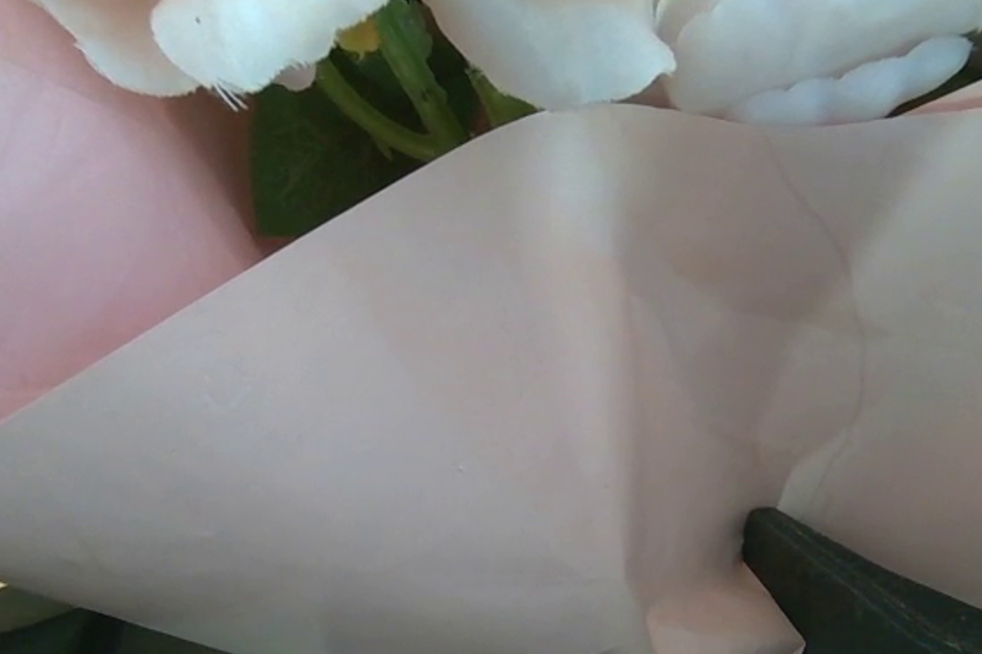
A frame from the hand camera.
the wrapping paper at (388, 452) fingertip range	6 centimeters
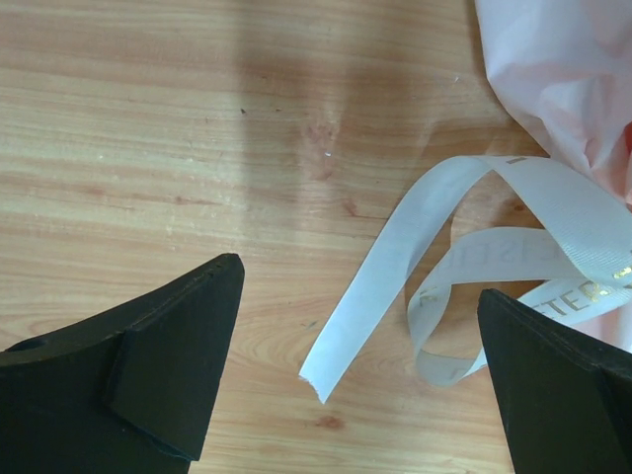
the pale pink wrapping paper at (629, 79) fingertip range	11 centimeters
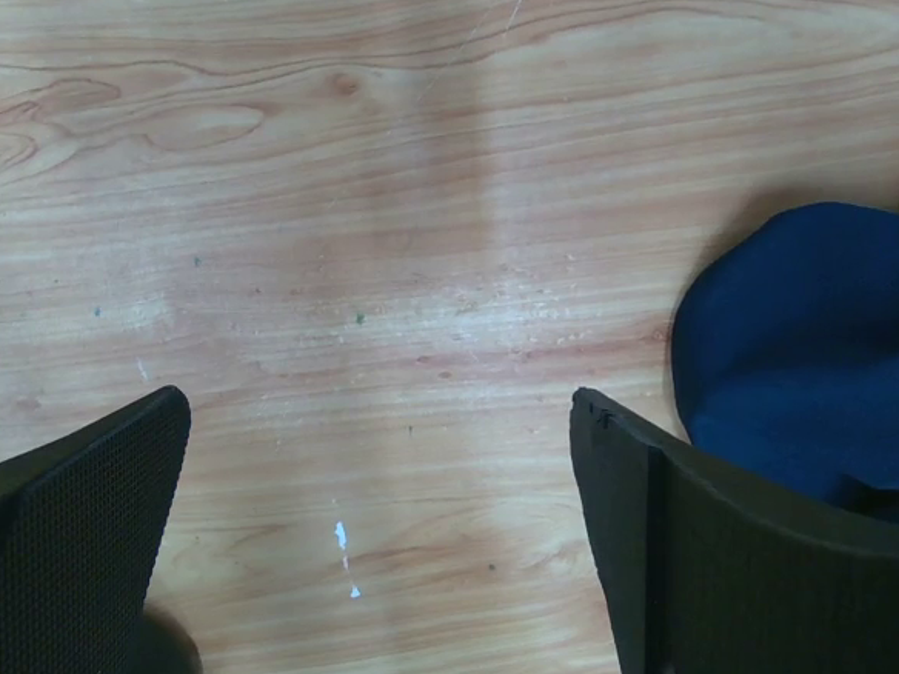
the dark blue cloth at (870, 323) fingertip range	19 centimeters
